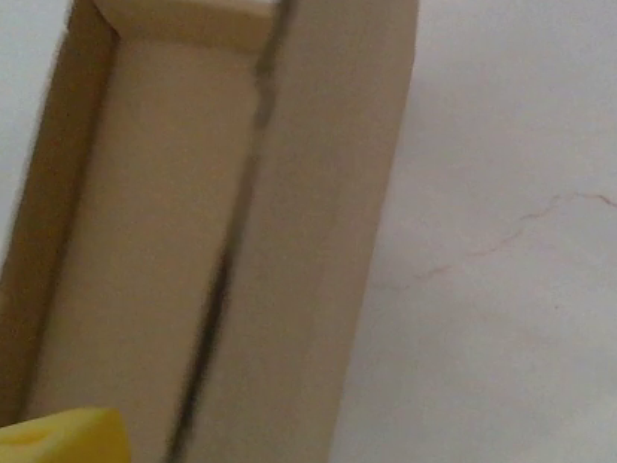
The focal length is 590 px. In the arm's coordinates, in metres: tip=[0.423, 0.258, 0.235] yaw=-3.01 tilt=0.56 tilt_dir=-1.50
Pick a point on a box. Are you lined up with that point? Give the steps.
Box: pixel (182, 280)
Going straight down, the gripper lands at: (380, 331)
Gap right in the image ≈ -0.104 m
Gap up in the image ≈ 0.026 m
Image right, in the arm's axes = (cos(yaw), sin(yaw)) = (cos(-3.01), sin(-3.01)) = (-0.991, -0.131)
Image up, in the arm's axes = (-sin(yaw), cos(yaw)) = (0.131, -0.991)
Move = gap right · image right + gap up · image up = -0.104 · (-0.991, -0.131) + 0.026 · (0.131, -0.991) = (0.106, -0.012) m
Target = tip + move = (0.423, 0.258) + (0.106, -0.012) = (0.529, 0.246) m
Length of the move = √(0.106² + (-0.012)²) = 0.107 m
Lined up (within 0.02 m)? 0.107 ≥ 0.02, so no
